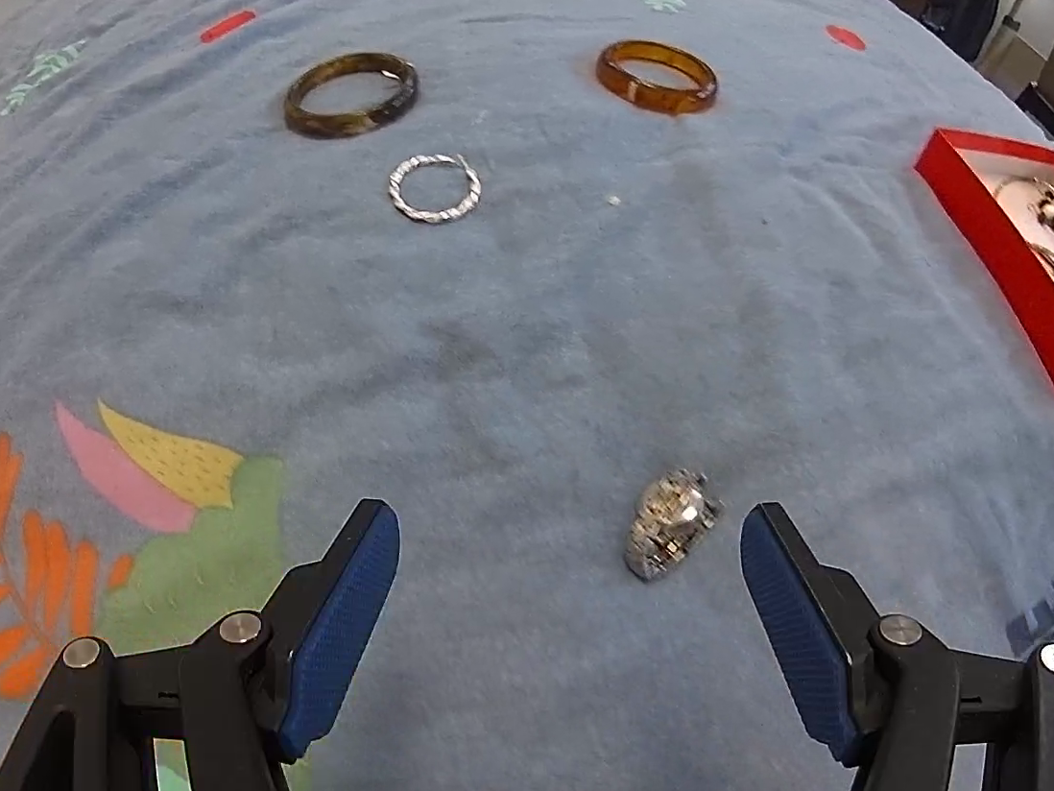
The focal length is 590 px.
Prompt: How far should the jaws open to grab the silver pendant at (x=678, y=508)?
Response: 1.0 inches

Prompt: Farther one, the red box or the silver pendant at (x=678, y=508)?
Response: the red box

